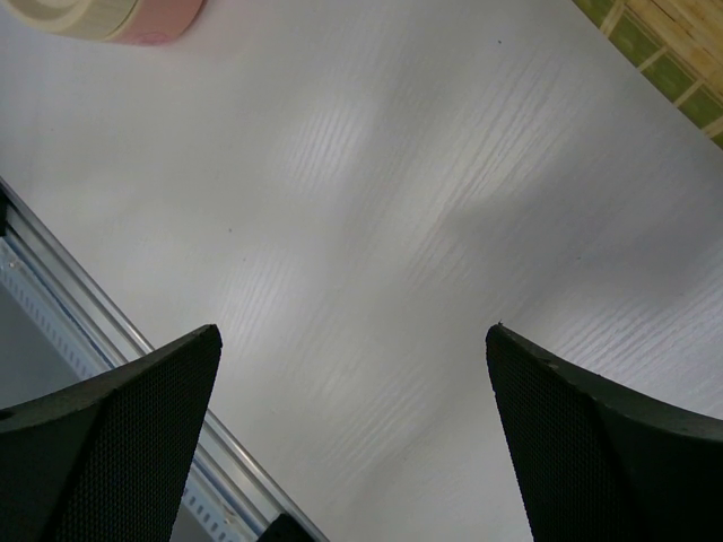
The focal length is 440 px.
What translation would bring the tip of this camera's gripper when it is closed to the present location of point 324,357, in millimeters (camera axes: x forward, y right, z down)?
(127, -19, 31)

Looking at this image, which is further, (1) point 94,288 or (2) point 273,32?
(1) point 94,288

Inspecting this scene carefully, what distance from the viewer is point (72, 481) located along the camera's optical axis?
0.244ft

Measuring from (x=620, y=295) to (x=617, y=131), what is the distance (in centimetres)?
6.5

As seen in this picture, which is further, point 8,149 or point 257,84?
point 8,149

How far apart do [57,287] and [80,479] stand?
0.45 m

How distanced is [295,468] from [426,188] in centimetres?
23.0

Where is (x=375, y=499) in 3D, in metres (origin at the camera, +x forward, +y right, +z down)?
(0.289, 0.009, 0.148)

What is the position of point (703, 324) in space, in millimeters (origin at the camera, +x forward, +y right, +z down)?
(168, 131, 19)

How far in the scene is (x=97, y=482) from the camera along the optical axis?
0.08 metres

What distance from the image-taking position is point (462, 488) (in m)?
0.25

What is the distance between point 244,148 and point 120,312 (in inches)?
8.94

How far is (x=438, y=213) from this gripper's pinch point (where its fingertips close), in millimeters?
89

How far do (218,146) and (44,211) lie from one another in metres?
0.26

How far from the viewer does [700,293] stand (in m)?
0.17

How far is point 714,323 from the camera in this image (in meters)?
0.17

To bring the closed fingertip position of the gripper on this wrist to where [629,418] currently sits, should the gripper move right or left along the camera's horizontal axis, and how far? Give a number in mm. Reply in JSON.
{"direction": "right", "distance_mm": 50}

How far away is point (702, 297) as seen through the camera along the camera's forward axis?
0.17m

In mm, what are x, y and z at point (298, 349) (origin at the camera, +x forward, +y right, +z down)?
(287, -40, 48)

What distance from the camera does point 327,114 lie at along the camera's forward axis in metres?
0.23

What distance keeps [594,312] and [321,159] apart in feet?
0.50

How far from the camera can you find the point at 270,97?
0.798 feet

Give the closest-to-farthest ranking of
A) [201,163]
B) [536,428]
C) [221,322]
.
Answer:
1. [536,428]
2. [201,163]
3. [221,322]

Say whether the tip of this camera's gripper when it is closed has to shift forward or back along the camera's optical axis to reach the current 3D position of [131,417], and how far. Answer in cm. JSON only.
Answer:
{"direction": "back", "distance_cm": 5.6}

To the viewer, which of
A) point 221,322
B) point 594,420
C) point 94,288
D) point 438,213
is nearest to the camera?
point 594,420

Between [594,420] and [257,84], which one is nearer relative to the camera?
[594,420]

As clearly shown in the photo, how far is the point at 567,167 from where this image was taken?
177 mm
